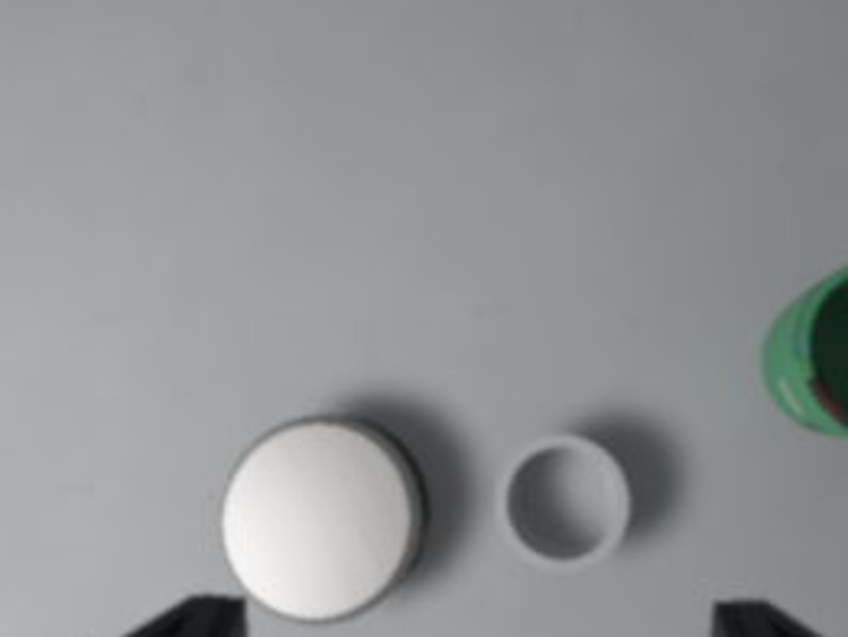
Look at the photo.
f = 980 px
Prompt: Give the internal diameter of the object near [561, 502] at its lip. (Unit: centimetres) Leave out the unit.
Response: 4.5

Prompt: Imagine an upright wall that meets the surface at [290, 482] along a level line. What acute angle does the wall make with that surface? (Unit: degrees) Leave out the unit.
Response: 90

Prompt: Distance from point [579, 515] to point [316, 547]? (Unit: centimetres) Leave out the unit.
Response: 11.2

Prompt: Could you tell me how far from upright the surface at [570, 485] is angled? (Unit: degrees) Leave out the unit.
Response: 90

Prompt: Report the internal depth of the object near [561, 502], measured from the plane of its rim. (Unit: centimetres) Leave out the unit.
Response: 2.9

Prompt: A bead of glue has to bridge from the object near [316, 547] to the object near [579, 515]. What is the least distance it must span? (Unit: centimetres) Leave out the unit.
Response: 3.1

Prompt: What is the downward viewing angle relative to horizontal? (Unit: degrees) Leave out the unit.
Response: 79

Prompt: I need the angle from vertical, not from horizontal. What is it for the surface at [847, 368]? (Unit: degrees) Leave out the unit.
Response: 90

